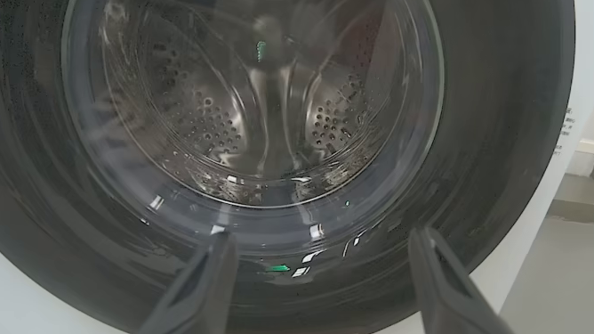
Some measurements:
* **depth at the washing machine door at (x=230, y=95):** 15.5 in
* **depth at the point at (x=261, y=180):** 16.9 in
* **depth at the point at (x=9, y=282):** 16.2 in
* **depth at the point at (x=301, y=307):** 15.8 in
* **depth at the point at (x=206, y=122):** 16.0 in
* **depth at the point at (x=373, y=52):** 14.0 in
